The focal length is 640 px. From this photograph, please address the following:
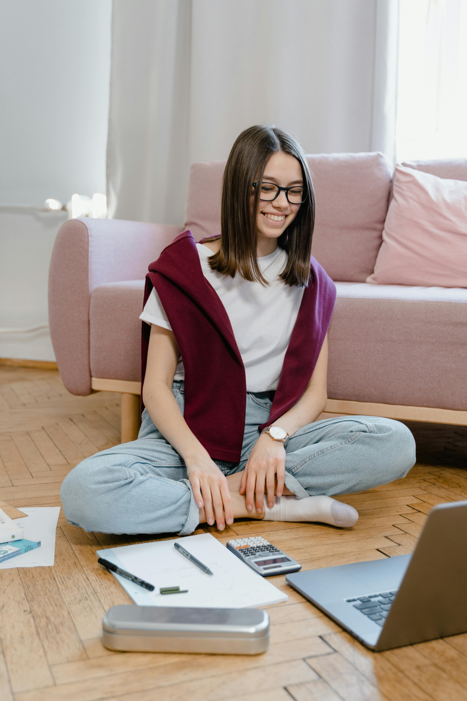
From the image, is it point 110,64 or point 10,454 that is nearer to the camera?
point 10,454

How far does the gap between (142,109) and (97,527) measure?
83.0 inches

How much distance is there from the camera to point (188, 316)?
1.22 metres

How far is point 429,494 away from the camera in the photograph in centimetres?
140

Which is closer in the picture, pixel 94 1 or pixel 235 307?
pixel 235 307

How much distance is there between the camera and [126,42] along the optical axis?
105 inches

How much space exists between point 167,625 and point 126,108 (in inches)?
94.8

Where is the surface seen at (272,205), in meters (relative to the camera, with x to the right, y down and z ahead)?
(0.07, -0.27, 1.20)

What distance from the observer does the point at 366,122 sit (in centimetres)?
244

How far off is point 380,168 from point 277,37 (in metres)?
0.86

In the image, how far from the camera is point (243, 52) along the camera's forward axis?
2.54 metres

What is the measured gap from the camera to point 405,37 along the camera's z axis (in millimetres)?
2422

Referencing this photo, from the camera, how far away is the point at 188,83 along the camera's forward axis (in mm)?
2699

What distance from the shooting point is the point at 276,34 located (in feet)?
8.12

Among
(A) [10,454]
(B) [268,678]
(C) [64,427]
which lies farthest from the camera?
(C) [64,427]

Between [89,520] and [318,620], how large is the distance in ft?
1.34

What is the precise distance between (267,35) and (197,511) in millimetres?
2081

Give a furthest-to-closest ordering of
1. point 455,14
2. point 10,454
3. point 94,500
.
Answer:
1. point 455,14
2. point 10,454
3. point 94,500

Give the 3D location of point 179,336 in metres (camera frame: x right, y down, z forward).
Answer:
(-0.10, -0.03, 1.21)

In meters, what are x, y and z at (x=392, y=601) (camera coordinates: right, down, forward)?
(0.20, 0.31, 0.79)

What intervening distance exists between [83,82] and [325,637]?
2689 mm

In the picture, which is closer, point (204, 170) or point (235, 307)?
point (235, 307)

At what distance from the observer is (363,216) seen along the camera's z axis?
1972mm
